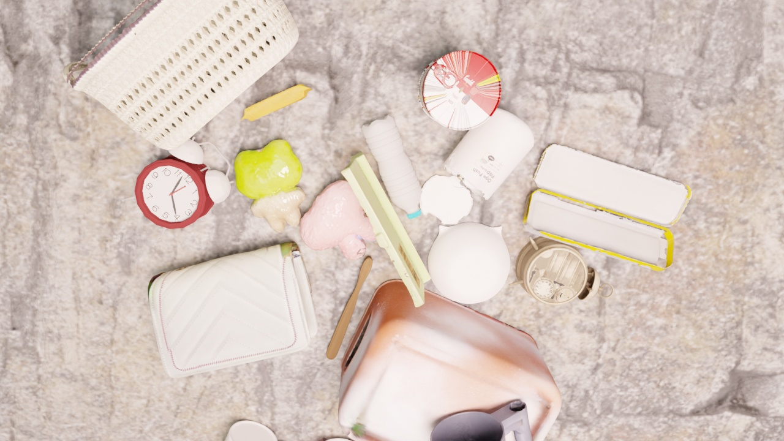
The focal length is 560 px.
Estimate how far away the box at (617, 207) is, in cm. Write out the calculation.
Edges: (533, 174), (679, 218)
True size ~ 20.1 cm
Apparent size = sqrt((679 - 533)**2 + (218 - 174)**2) = 152 px
Distance = focal length * true size / apparent size = 560 * 20.1 / 152 = 74.1 cm
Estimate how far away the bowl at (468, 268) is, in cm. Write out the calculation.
Edges: (426, 263), (510, 263)
True size ~ 11.3 cm
Apparent size = 510 - 426 = 84 px
Distance = focal length * true size / apparent size = 560 * 11.3 / 84 = 75.3 cm
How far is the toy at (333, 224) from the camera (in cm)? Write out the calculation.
Edges: (345, 180), (345, 257)
True size ~ 10.2 cm
Apparent size = 257 - 180 = 77 px
Distance = focal length * true size / apparent size = 560 * 10.2 / 77 = 74.2 cm
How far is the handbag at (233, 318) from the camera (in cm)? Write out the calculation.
Edges: (153, 327), (311, 292)
True size ~ 21.6 cm
Apparent size = sqrt((311 - 153)**2 + (327 - 292)**2) = 162 px
Distance = focal length * true size / apparent size = 560 * 21.6 / 162 = 74.7 cm
